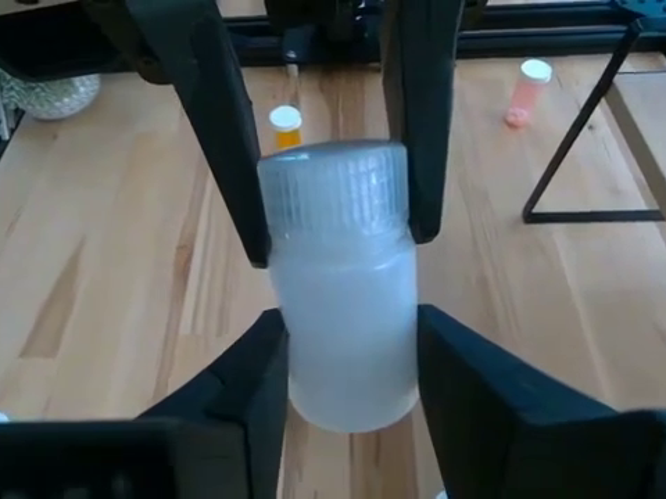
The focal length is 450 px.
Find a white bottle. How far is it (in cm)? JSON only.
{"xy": [333, 185], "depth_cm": 8.4}
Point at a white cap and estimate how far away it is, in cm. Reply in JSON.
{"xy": [283, 115], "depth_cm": 38.8}
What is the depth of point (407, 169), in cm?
9.5
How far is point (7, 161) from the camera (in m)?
0.459
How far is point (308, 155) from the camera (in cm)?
8.6
